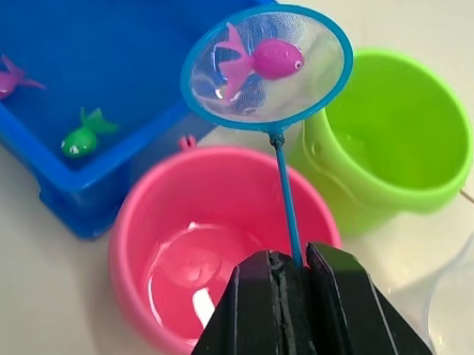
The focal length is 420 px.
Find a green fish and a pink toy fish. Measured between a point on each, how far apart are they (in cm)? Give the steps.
Green fish: at (80, 141), depth ≈ 25.3 cm
Pink toy fish: at (0, 82), depth ≈ 25.5 cm
Gap across the image ≈ 6.4 cm
Depth gap = 25.5 − 25.3 = 0.2 cm
Distance = √(gap across the image² + depth gap²) = √(6.4² + 0.2²) = 6.4 cm
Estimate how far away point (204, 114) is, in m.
0.17
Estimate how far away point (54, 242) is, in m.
0.24
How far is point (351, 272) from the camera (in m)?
0.07
